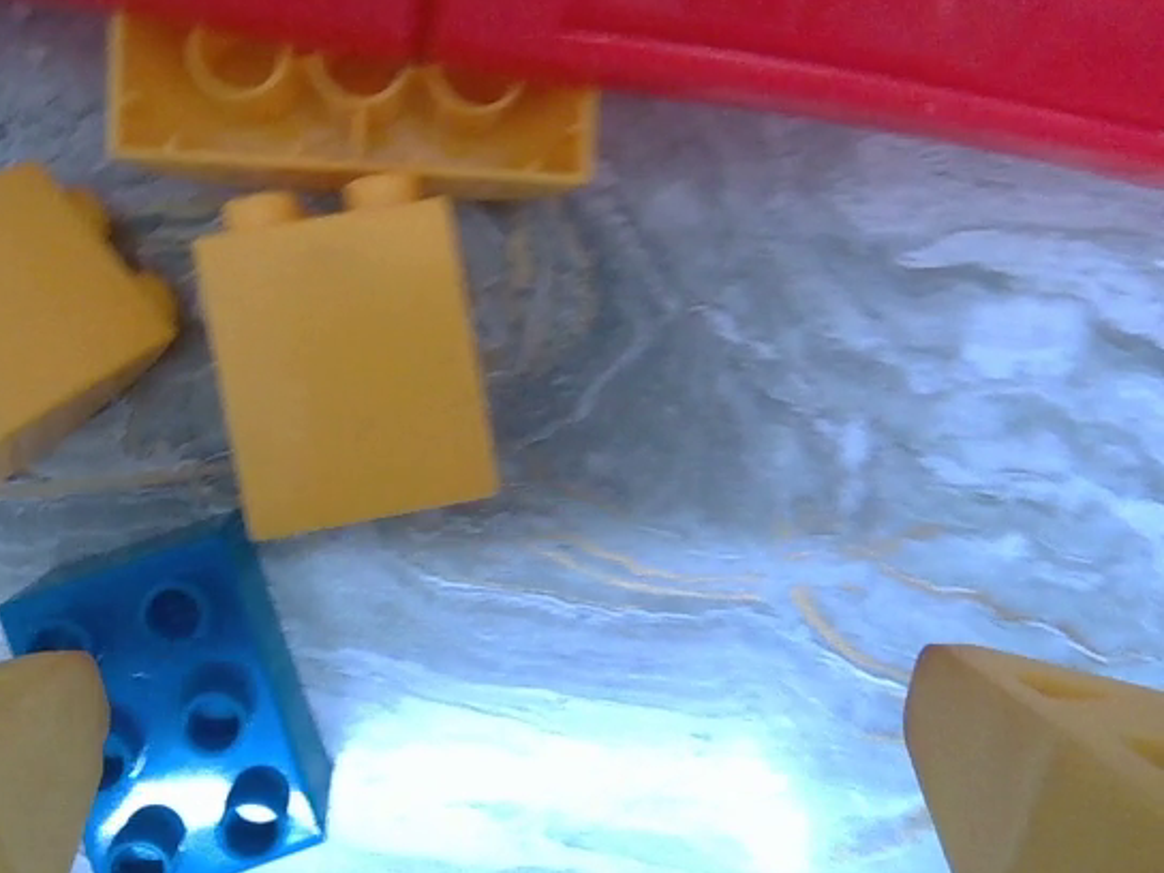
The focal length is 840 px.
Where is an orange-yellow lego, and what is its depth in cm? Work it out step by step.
Location: (206, 101)
Edges: (110, 85), (594, 164)
Apparent span = sqrt((594 - 110)**2 + (164 - 85)**2) = 490 px
Actual span ~ 6.4 cm
Distance = focal length * actual span / apparent span = 840 * 6.4 / 490 = 11.0 cm
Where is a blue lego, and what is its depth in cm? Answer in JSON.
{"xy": [215, 777], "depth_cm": 11.8}
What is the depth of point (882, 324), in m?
0.146
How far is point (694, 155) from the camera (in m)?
0.140
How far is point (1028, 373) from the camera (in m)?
0.150
